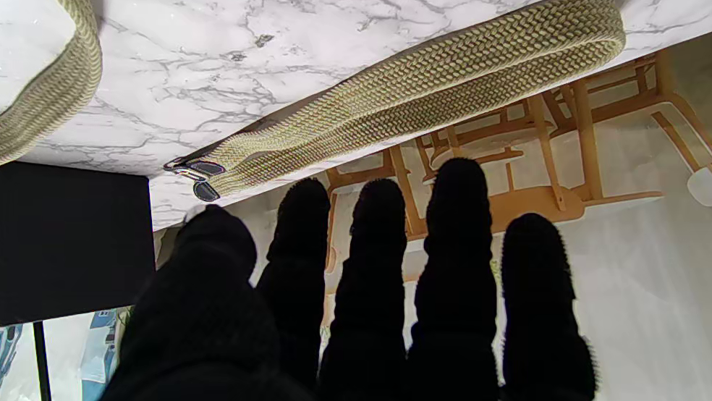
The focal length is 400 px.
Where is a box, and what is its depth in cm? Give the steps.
Position in the image: (49, 239)
Edge pixels: (37, 164), (50, 319)
Size in pixels = sqrt((50 - 37)**2 + (319 - 164)**2) = 156 px
Physical size ~ 14.4 cm
Depth = focal length * physical size / size in pixels = 400 * 14.4 / 156 = 36.9 cm
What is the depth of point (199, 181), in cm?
49.3
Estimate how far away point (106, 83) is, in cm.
26.3
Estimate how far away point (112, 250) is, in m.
0.417
